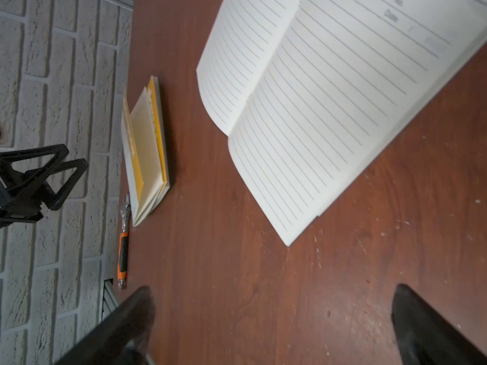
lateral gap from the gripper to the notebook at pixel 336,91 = 4cm right
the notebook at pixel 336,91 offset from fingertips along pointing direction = 13cm
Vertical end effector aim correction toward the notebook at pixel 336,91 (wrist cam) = up
